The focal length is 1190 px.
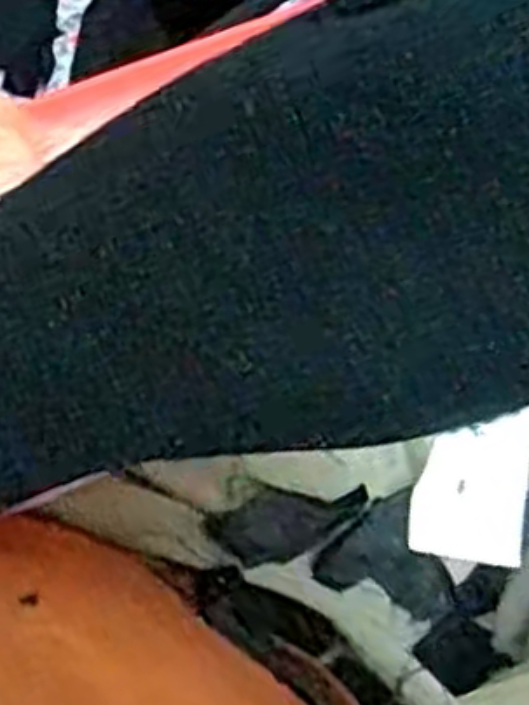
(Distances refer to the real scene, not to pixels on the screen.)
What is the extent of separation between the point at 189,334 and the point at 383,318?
1.71 inches

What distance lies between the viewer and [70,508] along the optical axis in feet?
1.511

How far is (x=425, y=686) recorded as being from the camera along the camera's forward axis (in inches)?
18.78

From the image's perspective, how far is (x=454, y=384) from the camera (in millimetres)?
240

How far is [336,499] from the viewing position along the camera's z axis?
49.1cm

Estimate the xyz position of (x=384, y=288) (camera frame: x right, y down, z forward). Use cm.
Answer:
(2.4, -1.3, 24.1)

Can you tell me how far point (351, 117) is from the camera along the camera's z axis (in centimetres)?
22.7

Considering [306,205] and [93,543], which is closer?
[306,205]

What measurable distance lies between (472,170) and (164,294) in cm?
7.2

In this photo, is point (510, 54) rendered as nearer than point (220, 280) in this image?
Yes

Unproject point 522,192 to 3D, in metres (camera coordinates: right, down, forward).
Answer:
(0.049, -0.031, 0.226)

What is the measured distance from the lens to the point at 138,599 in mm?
430

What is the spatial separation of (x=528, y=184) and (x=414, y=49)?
0.110ft

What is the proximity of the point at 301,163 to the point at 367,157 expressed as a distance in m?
0.013

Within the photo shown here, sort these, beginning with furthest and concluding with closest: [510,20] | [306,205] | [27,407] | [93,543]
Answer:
[93,543] > [27,407] > [306,205] > [510,20]

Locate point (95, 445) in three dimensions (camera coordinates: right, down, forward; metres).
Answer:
(-0.039, 0.021, 0.276)

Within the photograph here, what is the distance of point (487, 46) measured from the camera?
0.217m

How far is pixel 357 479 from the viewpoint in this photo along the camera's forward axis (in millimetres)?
494

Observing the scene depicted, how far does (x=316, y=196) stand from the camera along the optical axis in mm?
238

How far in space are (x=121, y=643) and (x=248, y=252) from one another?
189mm

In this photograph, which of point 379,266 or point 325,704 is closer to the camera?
point 379,266

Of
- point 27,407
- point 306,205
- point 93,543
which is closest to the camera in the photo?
point 306,205

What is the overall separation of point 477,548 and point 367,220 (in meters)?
0.066
